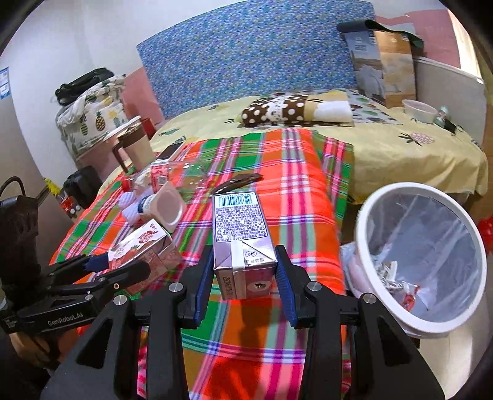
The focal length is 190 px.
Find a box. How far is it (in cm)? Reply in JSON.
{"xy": [245, 260], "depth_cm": 10.4}
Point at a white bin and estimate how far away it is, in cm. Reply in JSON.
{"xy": [393, 224], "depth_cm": 26.1}
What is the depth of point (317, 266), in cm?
17.9
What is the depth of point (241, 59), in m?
1.075
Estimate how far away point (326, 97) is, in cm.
65.2
